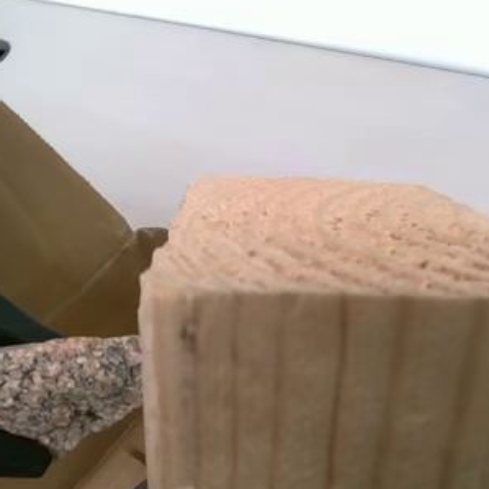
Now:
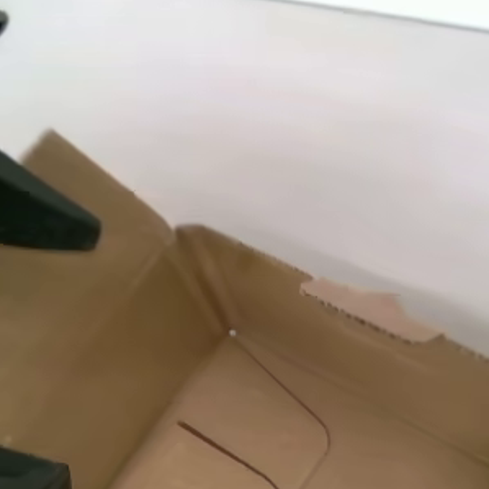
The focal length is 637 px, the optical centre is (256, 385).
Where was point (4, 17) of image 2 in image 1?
[6, 46]
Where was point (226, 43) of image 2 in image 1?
[222, 78]
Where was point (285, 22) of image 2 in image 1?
[283, 61]
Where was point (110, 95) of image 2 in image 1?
[100, 121]
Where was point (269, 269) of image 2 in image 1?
hidden
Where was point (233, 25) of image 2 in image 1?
[230, 62]
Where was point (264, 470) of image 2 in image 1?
out of view
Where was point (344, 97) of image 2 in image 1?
[336, 132]
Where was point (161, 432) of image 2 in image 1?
[109, 460]
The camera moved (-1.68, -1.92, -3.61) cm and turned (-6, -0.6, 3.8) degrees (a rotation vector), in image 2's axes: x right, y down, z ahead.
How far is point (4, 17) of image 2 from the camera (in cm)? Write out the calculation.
Same point in image 1: (6, 46)
Lens distortion: too large to triangulate
Depth ~ 66.1 cm
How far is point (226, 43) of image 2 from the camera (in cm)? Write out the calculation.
Same point in image 1: (222, 78)
Lens distortion: too large to triangulate
Depth ~ 54.8 cm
